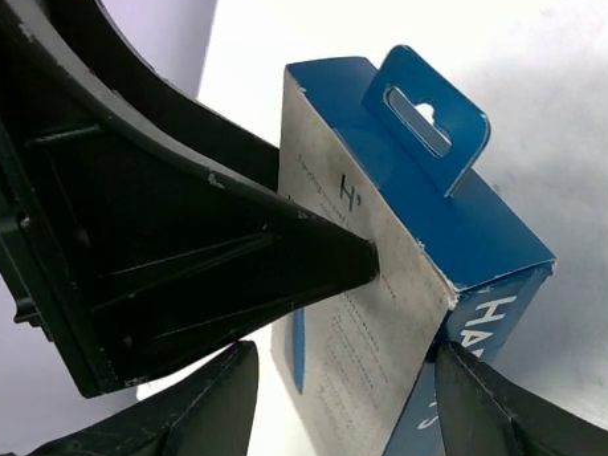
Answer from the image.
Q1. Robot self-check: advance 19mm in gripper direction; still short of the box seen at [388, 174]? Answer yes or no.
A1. Yes.

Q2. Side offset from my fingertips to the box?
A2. 15mm right.

